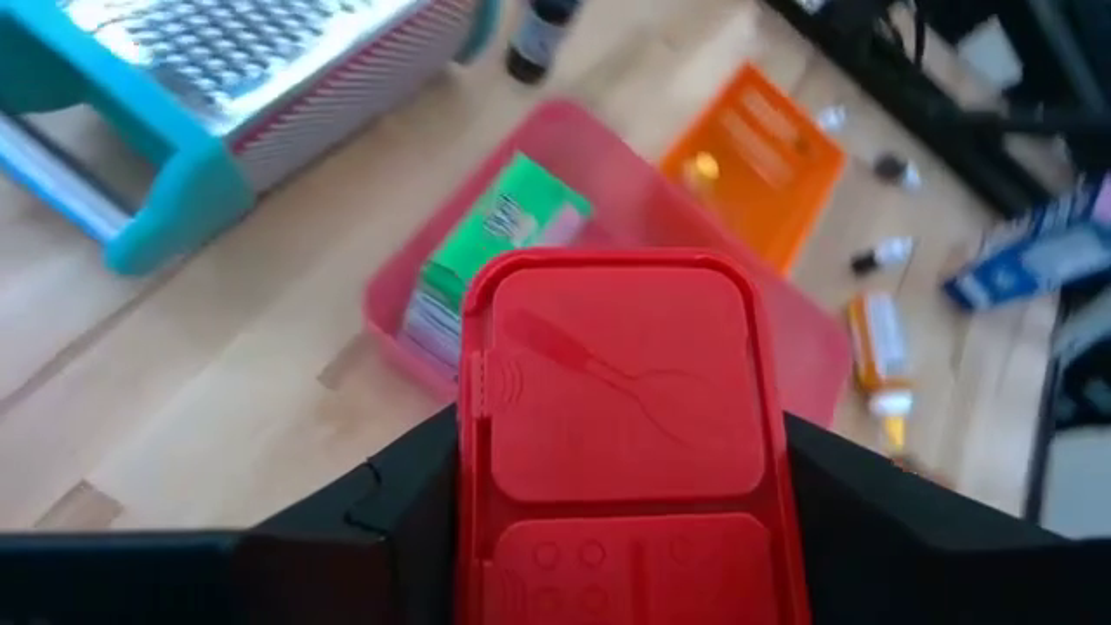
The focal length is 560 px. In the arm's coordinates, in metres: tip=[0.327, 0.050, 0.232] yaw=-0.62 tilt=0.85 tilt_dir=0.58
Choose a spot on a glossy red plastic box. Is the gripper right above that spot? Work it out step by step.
Glossy red plastic box: pixel (611, 436)
Spot straight below the gripper: (612, 416)
Error right in the image ≈ -0.015 m
Error up in the image ≈ -0.010 m
Image right, in the arm's axes = (cos(yaw), sin(yaw)) = (cos(-0.62), sin(-0.62)) = (0.814, -0.581)
Image up, in the arm's axes = (-sin(yaw), cos(yaw)) = (0.581, 0.814)
Move = error right × image right + error up × image up = -0.015 × (0.814, -0.581) + (-0.010) × (0.581, 0.814) = (-0.018, 0.001) m
New position = tip + move = (0.327, 0.050) + (-0.018, 0.001) = (0.309, 0.051) m
Distance to move = √((-0.018)² + 0.001²) = 0.018 m
Lined up (within 0.02 m)? 0.018 < 0.02, so yes
